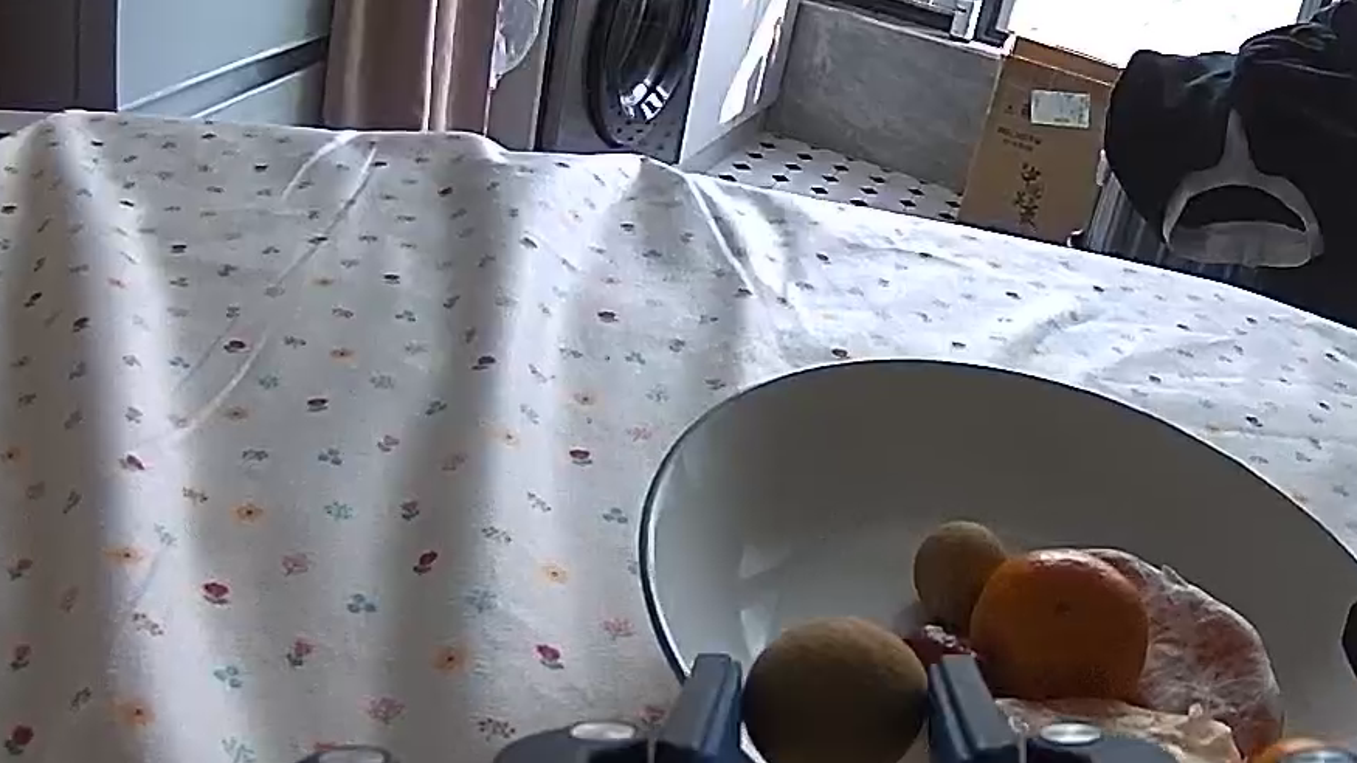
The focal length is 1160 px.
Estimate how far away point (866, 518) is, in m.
0.323
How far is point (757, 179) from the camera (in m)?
2.547
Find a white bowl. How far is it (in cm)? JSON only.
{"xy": [796, 497], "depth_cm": 31.1}
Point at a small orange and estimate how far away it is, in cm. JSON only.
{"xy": [1055, 616], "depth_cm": 26.7}
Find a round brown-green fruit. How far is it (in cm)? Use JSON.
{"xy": [832, 700], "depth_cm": 13.5}
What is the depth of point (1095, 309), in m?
0.532
